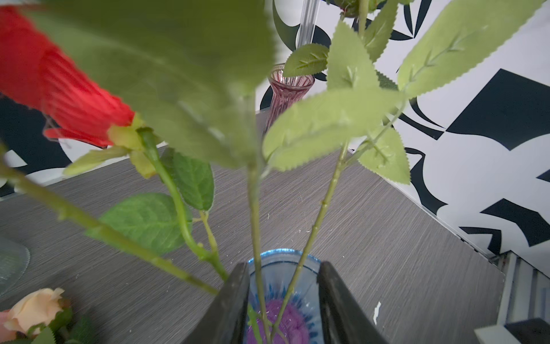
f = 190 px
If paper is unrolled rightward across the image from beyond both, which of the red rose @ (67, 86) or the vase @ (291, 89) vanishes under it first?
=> the red rose
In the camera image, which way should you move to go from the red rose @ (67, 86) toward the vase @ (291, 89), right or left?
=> right
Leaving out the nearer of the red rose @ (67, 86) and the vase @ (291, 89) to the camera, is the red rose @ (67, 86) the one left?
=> no
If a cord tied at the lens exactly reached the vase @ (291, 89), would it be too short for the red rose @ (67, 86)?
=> no
